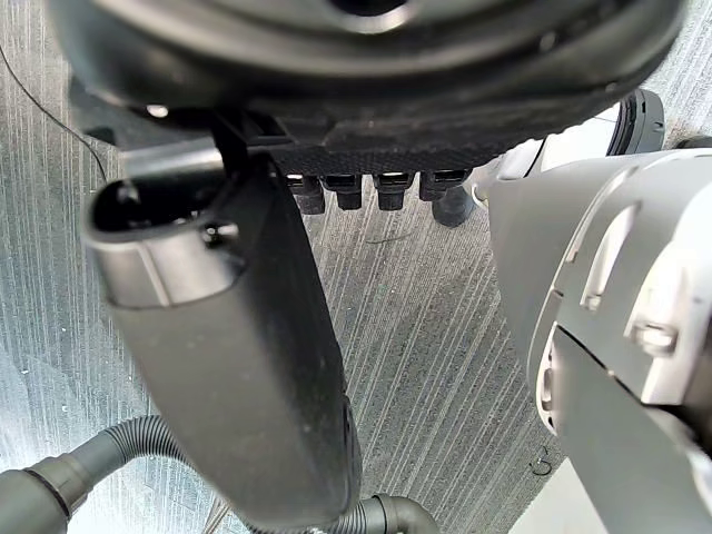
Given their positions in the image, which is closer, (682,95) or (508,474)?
(682,95)

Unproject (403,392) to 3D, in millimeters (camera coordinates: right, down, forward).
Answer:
(90, 253, 712)

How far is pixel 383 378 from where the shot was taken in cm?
71.5

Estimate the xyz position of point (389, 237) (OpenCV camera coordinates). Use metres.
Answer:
(0.054, -0.063, 0.619)

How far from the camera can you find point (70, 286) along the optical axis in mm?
880

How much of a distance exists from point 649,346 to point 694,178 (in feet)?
0.196

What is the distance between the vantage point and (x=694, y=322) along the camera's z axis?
0.099 metres

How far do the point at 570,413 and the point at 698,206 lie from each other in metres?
0.096

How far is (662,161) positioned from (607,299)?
0.200 ft

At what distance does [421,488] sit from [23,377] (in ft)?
4.120

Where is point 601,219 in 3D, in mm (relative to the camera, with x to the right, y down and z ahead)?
(101, -22, 142)

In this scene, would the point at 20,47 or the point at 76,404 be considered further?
the point at 76,404

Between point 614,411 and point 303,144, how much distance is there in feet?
0.457

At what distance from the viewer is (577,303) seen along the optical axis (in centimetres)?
14.5

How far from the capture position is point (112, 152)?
713mm

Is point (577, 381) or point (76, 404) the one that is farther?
point (76, 404)

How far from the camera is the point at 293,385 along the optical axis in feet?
0.175

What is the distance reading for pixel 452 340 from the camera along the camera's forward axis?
2.126 ft

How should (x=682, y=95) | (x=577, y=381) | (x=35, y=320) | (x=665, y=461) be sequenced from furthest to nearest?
(x=35, y=320) → (x=682, y=95) → (x=577, y=381) → (x=665, y=461)

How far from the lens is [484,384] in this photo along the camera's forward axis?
0.657m

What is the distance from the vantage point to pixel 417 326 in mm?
658

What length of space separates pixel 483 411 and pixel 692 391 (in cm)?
64.5

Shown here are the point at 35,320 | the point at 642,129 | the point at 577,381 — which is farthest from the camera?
the point at 35,320
